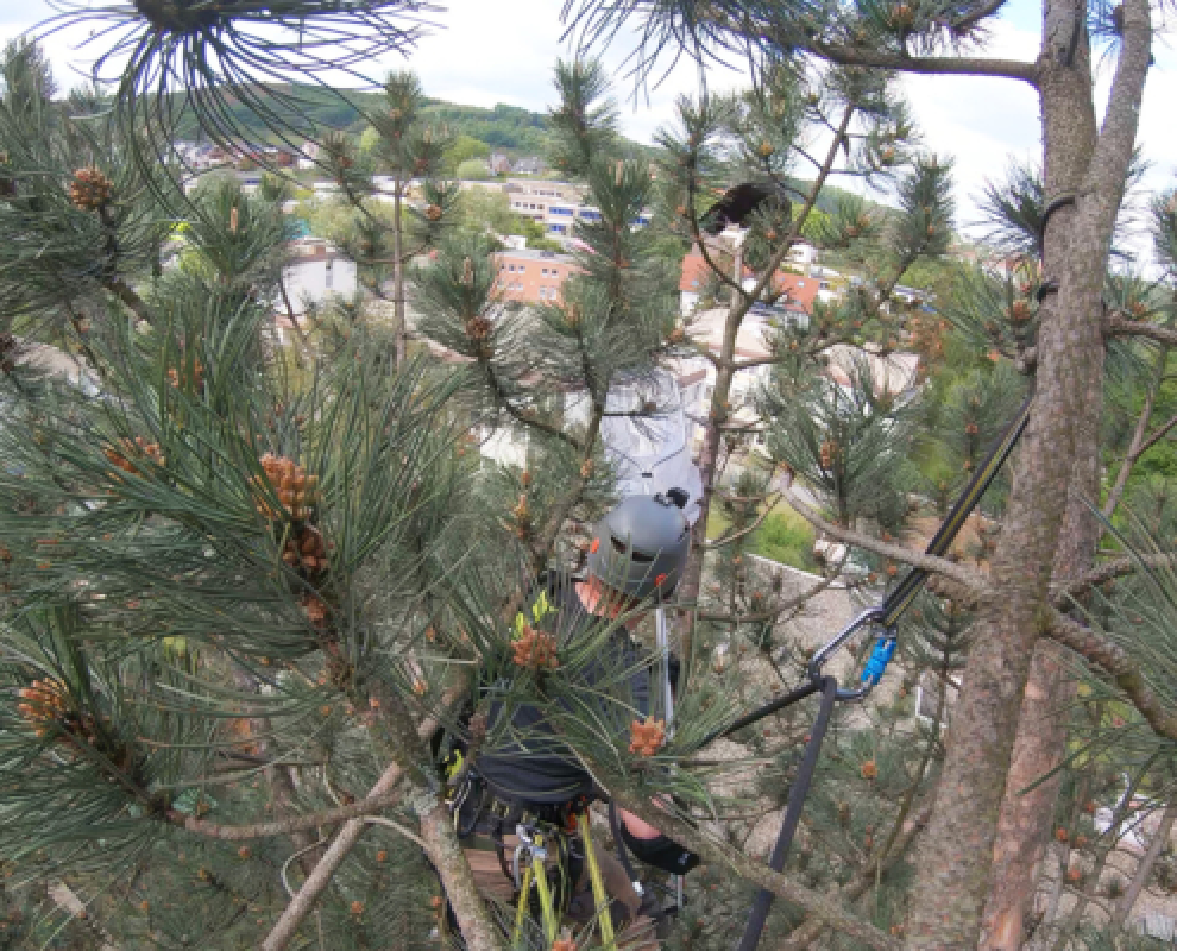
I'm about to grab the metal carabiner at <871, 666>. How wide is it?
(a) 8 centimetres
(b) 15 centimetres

a

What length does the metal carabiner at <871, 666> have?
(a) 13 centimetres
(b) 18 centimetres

a

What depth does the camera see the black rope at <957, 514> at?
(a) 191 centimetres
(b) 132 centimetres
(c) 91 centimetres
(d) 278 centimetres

b

